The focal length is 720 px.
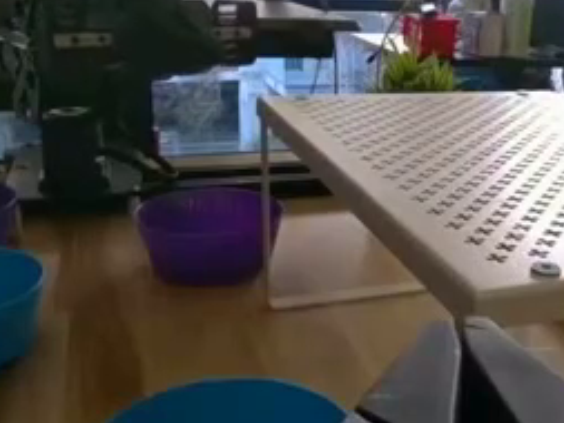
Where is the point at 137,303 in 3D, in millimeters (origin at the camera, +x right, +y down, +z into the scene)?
(-103, 68, 549)

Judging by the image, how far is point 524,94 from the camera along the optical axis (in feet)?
1.694

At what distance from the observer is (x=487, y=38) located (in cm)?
256.0

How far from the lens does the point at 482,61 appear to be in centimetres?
254.8

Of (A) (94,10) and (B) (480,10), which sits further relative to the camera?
(B) (480,10)

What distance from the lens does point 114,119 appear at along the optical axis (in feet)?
2.462

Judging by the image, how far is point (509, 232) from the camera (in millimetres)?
250

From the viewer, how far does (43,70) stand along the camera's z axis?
0.677m

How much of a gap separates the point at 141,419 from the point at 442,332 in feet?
0.890

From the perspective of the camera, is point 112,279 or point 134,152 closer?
point 112,279

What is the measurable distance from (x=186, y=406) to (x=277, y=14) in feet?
3.558

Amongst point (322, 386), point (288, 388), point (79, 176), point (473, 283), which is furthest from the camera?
point (79, 176)

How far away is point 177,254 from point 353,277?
5.48 inches

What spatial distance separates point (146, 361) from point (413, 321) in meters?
0.184

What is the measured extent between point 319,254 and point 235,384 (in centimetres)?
28.4

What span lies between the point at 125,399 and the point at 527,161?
0.262 m

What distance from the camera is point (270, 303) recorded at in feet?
1.775

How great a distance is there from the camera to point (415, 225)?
25.4 centimetres

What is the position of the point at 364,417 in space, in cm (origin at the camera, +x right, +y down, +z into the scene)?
(0.9, 2.1, 7.2)

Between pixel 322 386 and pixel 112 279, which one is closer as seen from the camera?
pixel 322 386

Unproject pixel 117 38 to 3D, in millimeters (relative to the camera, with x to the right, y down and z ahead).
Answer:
(-120, -129, 569)

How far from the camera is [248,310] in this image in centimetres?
53.3

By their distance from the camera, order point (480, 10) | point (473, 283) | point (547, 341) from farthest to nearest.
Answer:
1. point (480, 10)
2. point (547, 341)
3. point (473, 283)
